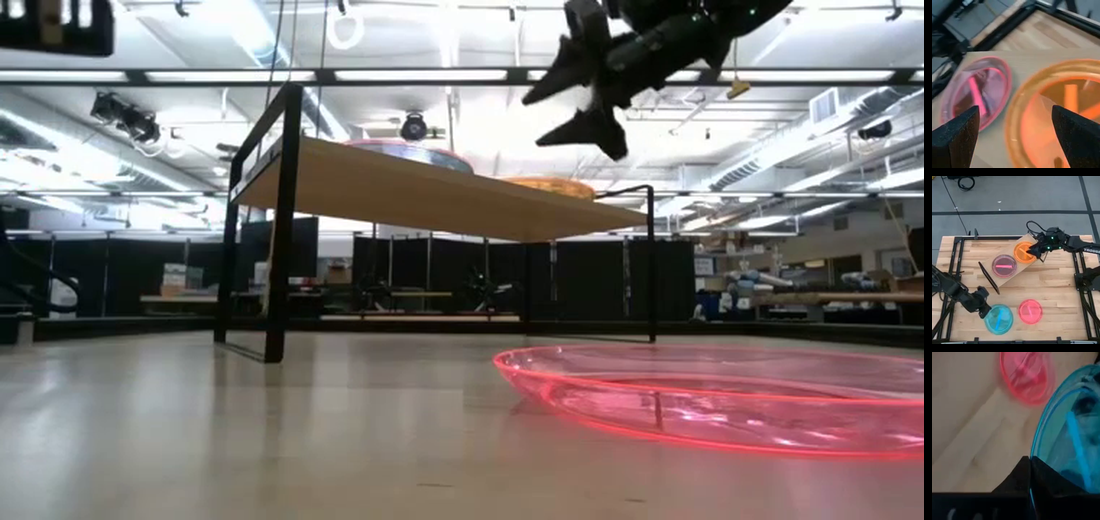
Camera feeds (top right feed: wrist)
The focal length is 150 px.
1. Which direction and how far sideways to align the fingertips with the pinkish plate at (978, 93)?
left: 6 centimeters
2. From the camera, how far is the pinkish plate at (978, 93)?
about 28 centimeters
